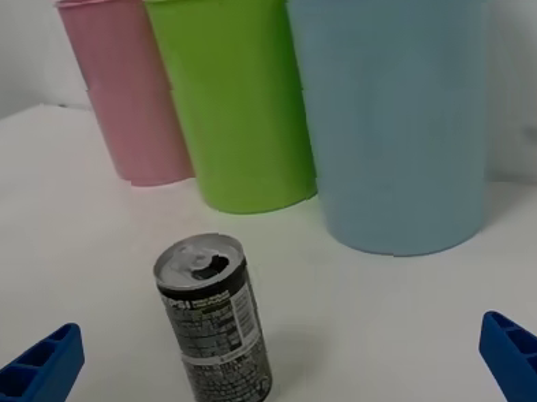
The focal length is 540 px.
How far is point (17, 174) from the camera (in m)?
0.771
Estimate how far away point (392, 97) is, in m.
0.390
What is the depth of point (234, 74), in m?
0.490
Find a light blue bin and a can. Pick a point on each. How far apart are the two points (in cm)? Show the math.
Light blue bin: at (392, 75), depth ≈ 38.2 cm
Can: at (208, 294), depth ≈ 29.0 cm
Gap in the image plane ≈ 18.1 cm
Depth gap = 38.2 - 29.0 = 9.2 cm
Total distance = sqrt(gap in the image plane^2 + depth gap^2) = sqrt(18.1^2 + 9.2^2) = 20.3 cm
